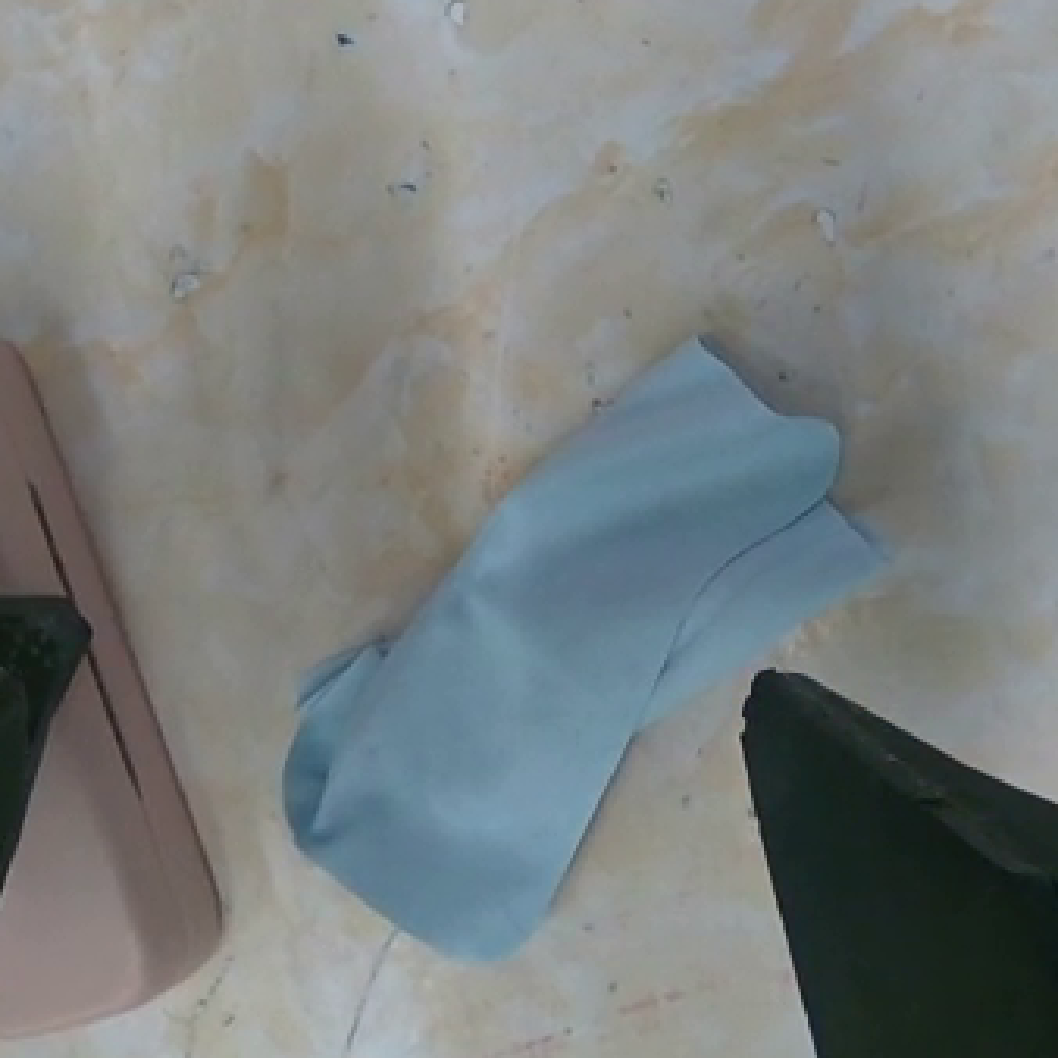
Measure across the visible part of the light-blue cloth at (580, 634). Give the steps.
Actual span ≈ 12.1 cm
Edges: (346, 883), (787, 417)
Apparent span = sqrt((787 - 346)^2 + (883 - 417)^2) = 642 px
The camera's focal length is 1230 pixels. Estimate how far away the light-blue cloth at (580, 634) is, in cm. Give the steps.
Depth = focal length * actual span / apparent span = 1230 * 12.1 / 642 = 23.2 cm
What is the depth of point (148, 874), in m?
0.268
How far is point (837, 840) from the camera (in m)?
0.119
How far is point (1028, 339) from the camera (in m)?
0.200
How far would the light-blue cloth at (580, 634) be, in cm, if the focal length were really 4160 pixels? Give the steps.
Depth = focal length * actual span / apparent span = 4160 * 12.1 / 642 = 78.4 cm
